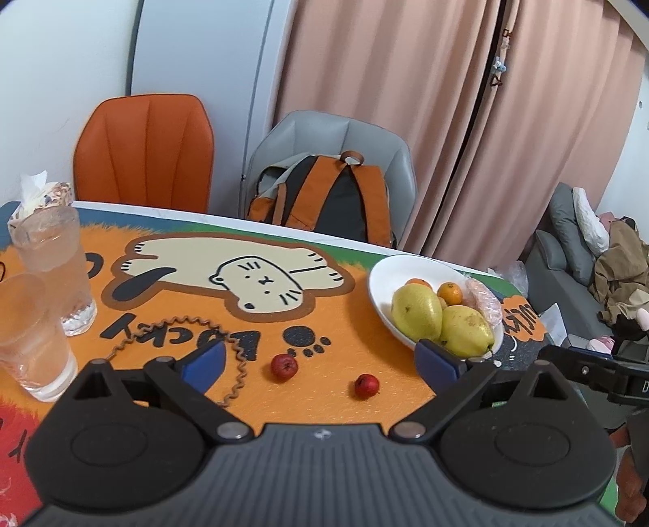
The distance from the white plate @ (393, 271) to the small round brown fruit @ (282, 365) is 0.227 m.
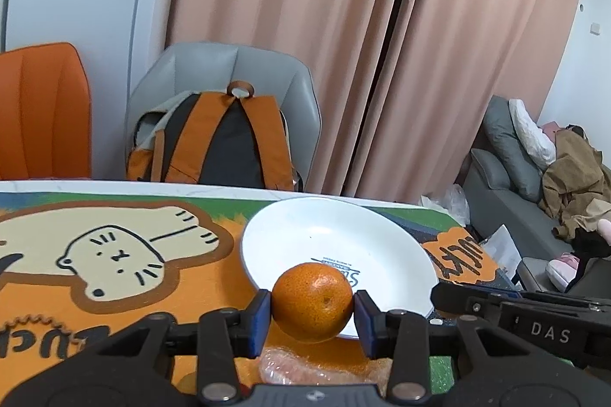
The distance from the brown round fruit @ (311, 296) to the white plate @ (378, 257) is 0.264 m.
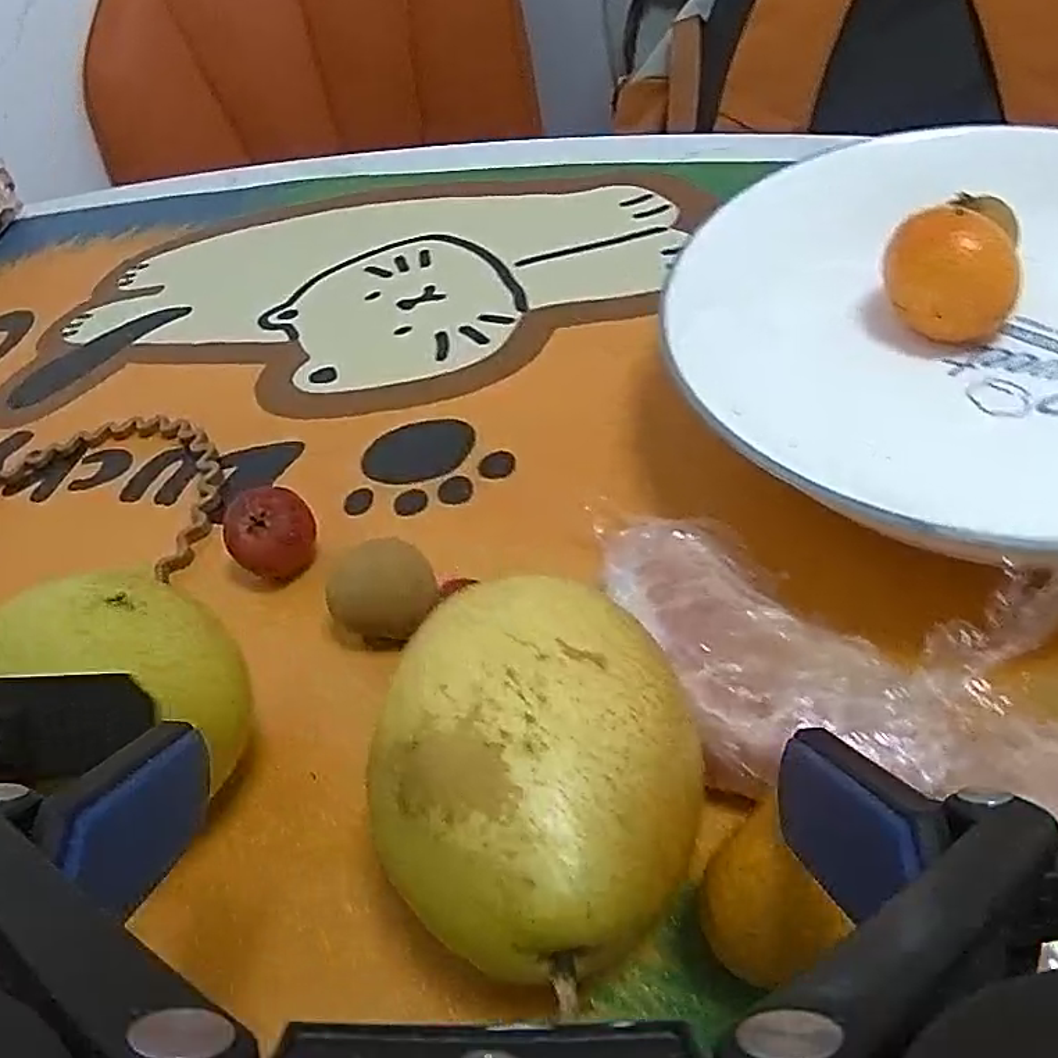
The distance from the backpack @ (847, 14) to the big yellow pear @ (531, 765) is 0.614 m.
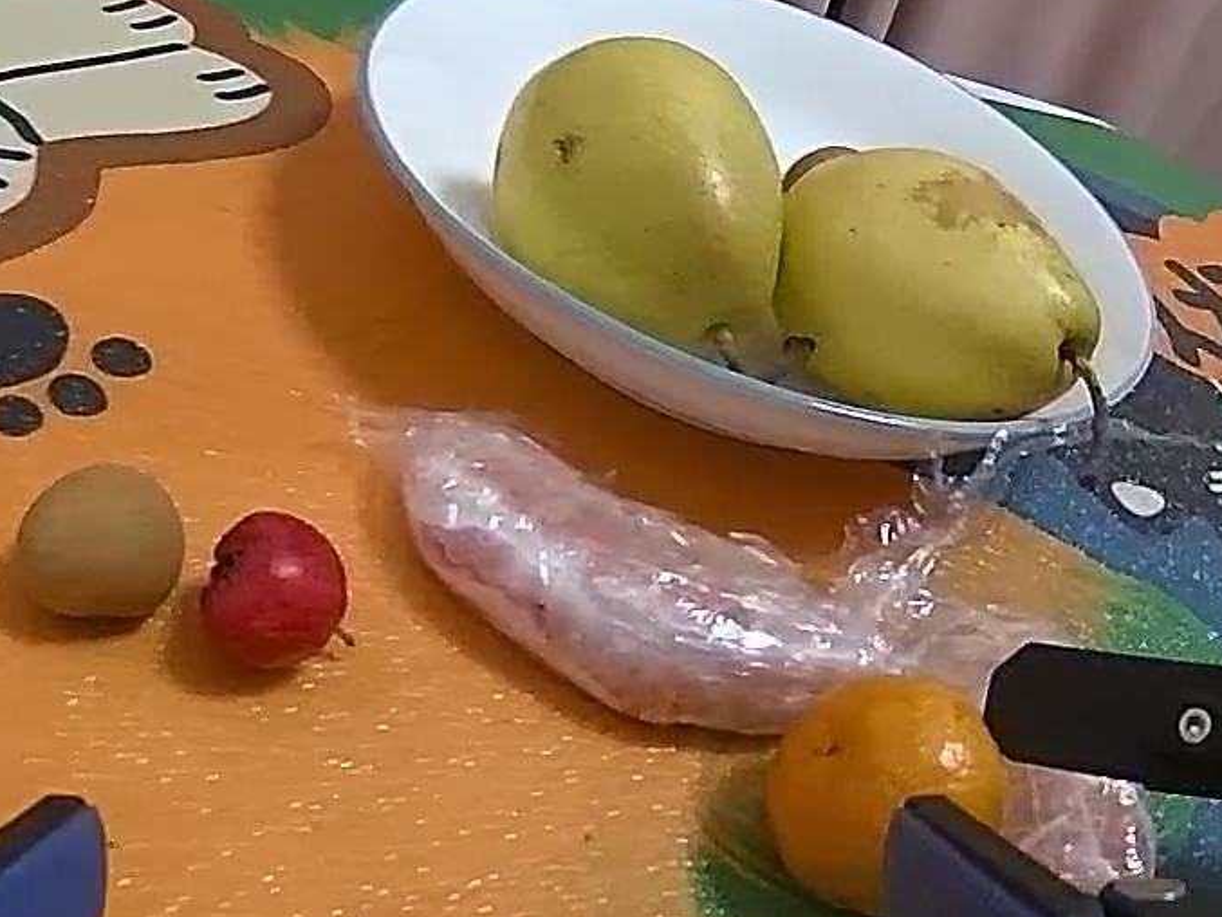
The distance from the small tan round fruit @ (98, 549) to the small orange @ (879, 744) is 0.126 m.
